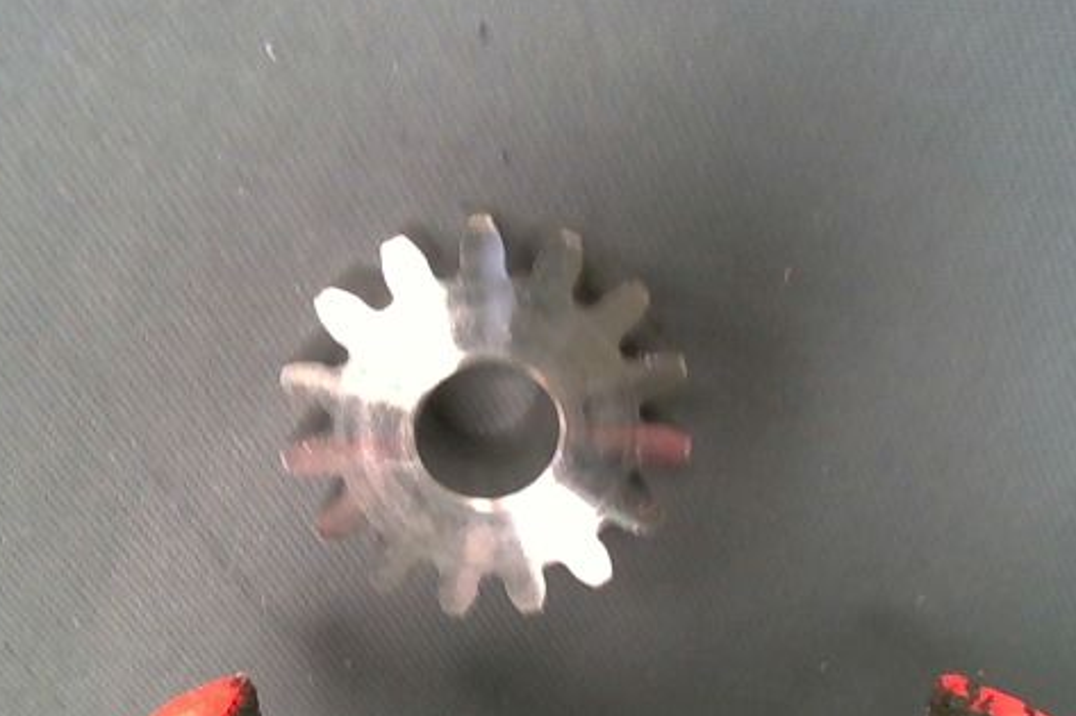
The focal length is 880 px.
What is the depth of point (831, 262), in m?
0.111
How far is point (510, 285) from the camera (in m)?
0.087
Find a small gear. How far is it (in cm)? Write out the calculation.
Position in the image: (483, 321)
Edges: (338, 288), (617, 526)
Size in pixels = √((617 − 338)² + (526 − 288)²) = 367 px
Actual size ≈ 3.9 cm
Depth = focal length × actual size / size in pixels = 880 × 3.9 / 367 = 9.4 cm
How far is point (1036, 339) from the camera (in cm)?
11.7
